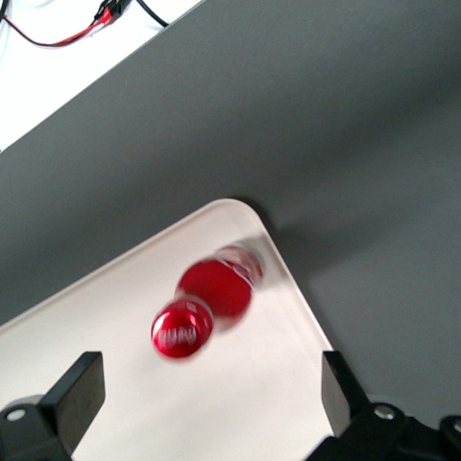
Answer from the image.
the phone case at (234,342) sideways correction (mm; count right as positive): not in the image
